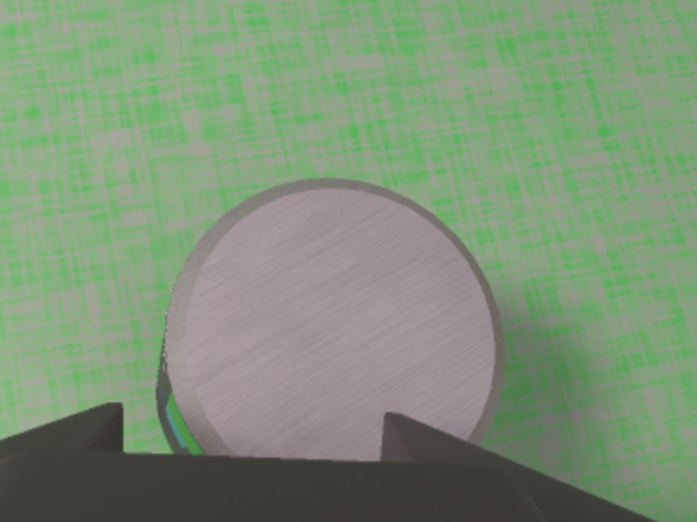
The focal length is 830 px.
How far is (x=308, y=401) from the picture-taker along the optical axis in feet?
0.555

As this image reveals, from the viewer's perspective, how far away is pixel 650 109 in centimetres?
34.3

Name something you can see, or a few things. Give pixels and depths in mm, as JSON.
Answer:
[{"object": "can", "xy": [327, 327], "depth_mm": 174}]

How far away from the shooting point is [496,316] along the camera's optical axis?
0.613 feet

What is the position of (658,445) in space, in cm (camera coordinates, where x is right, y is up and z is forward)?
(10.8, -6.5, 30.7)

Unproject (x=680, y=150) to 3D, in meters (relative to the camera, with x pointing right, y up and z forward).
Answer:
(0.128, 0.042, 0.341)

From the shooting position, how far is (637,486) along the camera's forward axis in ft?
0.986

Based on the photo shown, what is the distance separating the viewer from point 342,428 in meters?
0.169

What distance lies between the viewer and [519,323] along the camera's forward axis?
1.004 feet

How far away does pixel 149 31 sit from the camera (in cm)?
30.2

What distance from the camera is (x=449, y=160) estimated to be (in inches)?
12.47

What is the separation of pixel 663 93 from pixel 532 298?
0.105 metres
